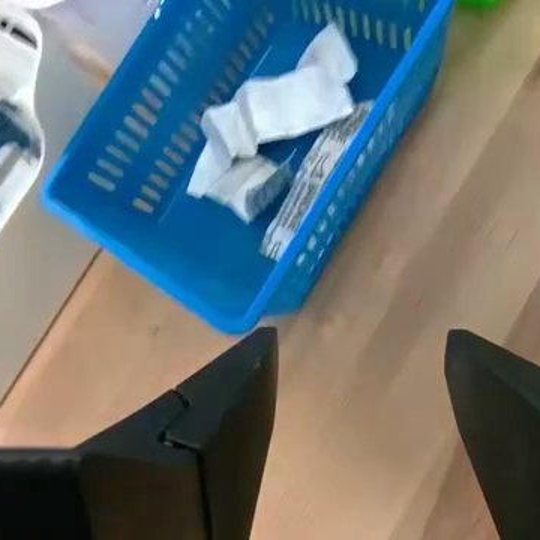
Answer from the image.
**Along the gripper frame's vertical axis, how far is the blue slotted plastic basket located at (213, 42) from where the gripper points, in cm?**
up by 8.0cm

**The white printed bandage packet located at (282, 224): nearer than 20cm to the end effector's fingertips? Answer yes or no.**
yes

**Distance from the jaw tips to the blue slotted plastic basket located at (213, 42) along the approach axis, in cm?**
14.8cm

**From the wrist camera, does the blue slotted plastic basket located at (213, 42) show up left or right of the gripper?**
left

